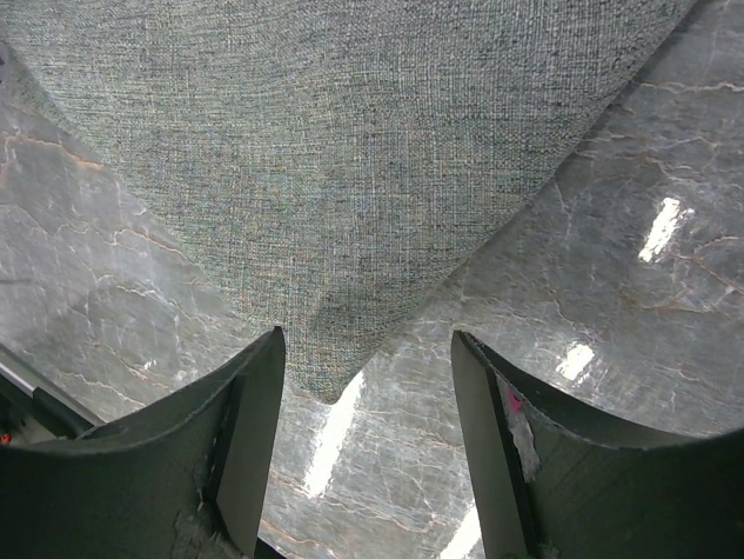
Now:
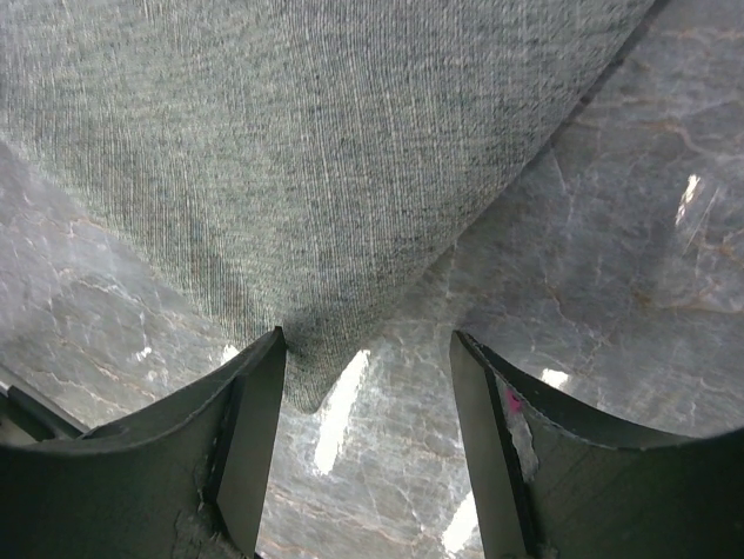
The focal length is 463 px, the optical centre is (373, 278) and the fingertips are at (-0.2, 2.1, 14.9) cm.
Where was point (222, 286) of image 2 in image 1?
[252, 287]
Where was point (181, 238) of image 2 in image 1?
[222, 240]
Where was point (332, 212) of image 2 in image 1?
[375, 223]
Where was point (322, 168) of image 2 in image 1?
[370, 186]
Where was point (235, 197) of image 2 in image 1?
[281, 207]
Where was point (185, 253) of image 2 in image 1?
[224, 254]
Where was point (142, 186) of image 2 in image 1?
[196, 192]
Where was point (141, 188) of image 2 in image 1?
[194, 194]
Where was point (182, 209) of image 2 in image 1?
[225, 214]
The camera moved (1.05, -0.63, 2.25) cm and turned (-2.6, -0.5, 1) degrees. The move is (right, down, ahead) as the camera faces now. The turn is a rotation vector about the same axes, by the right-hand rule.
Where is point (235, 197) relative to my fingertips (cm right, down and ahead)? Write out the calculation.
In image 1: (281, 207)
Lens distortion: small
With the camera's turn undone = (281, 207) rotated by (2.6, 0.5, -1) degrees = (283, 187)
Disparity in x = 283 - 235 = 48 px
Pixels from centre = 283 - 373 = -90 px
Depth = (focal length * move right - pixels from centre * move ahead) / disparity = (463 * 1.05 - (-90) * 2.25) / 48 = (486.15 - (-202.5)) / 48 = 688.65 / 48 = 14.3 cm
Right of the camera = (x - centre x) * depth / focal length = (235 - 373) * 14.3 / 463 = -4.3 cm
Down from the camera = (y - centre y) * depth / focal length = (197 - 278) * 14.3 / 463 = -2.5 cm
Offset = (right, down, depth) - fingertips = (-4.3, -2.5, 14.3) - (-0.2, 2.1, 14.9) = (-4.1, -4.6, -0.6) cm
Between the fingers? no
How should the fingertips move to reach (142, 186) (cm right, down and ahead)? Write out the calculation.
In image 1: (196, 192)
Lens distortion: small
With the camera's turn undone = (196, 192) rotated by (2.6, 0.5, -1) degrees = (197, 173)
Disparity in x = 197 - 142 = 55 px
Pixels from centre = 197 - 373 = -176 px
Depth = (focal length * move right - pixels from centre * move ahead) / disparity = (463 * 1.05 - (-176) * 2.25) / 55 = (486.15 - (-396)) / 55 = 882.15 / 55 = 16.0 cm
Right of the camera = (x - centre x) * depth / focal length = (142 - 373) * 16.0 / 463 = -8.0 cm
Down from the camera = (y - centre y) * depth / focal length = (186 - 278) * 16.0 / 463 = -3.2 cm
Offset = (right, down, depth) - fingertips = (-8.0, -3.2, 16.0) - (-0.2, 2.1, 14.9) = (-7.8, -5.3, 1.1) cm
Between the fingers? no
